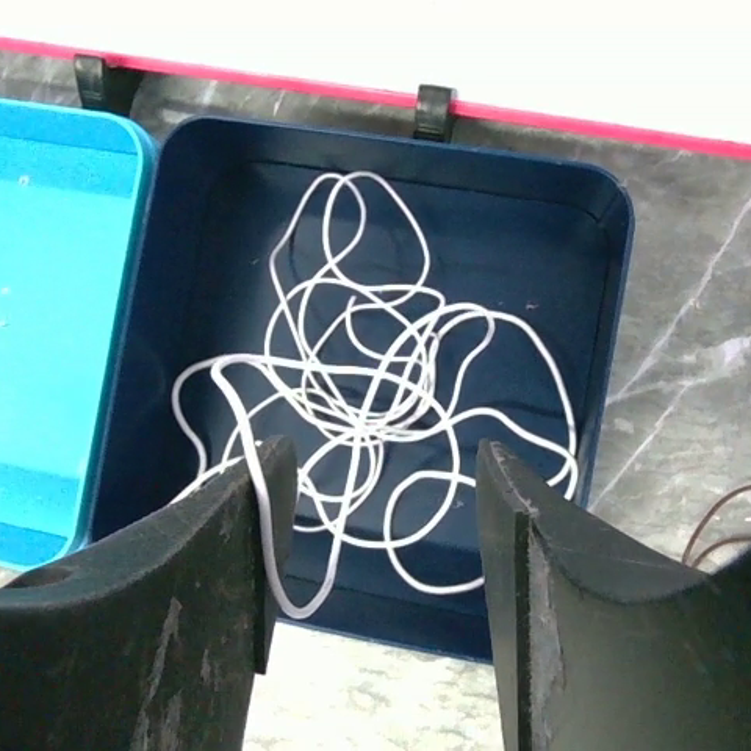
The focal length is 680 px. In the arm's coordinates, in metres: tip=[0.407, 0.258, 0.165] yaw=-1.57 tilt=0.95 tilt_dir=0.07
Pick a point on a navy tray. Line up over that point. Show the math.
Navy tray: pixel (524, 218)
Going straight down, the gripper lands at: (436, 440)
Offset right in the image ~ 0.040 m
Offset up in the image ~ 0.098 m
Image right, in the arm's axes = (cos(yaw), sin(yaw)) = (cos(-1.57), sin(-1.57)) = (0.001, -1.000)
Image up, in the arm's axes = (-sin(yaw), cos(yaw)) = (1.000, 0.001)
Move = offset right * image right + offset up * image up = 0.040 * (0.001, -1.000) + 0.098 * (1.000, 0.001) = (0.098, -0.040) m
Goal = tip + move = (0.407, 0.258) + (0.098, -0.040) = (0.505, 0.218) m
Length of the move = sqrt(0.098**2 + (-0.040)**2) = 0.106 m
Already lined up (within 0.02 m)? 0.106 >= 0.02, so no
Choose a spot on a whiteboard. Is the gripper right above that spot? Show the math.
Whiteboard: pixel (718, 77)
Going straight down, the gripper lands at: (436, 440)
Offset right in the image ~ 0.106 m
Offset up in the image ~ 0.131 m
Image right, in the arm's axes = (cos(yaw), sin(yaw)) = (cos(-1.57), sin(-1.57)) = (0.001, -1.000)
Image up, in the arm's axes = (-sin(yaw), cos(yaw)) = (1.000, 0.001)
Move = offset right * image right + offset up * image up = 0.106 * (0.001, -1.000) + 0.131 * (1.000, 0.001) = (0.131, -0.106) m
Goal = tip + move = (0.407, 0.258) + (0.131, -0.106) = (0.538, 0.152) m
Length of the move = sqrt(0.131**2 + (-0.106)**2) = 0.169 m
Lined up (within 0.02 m)? 0.169 >= 0.02, so no
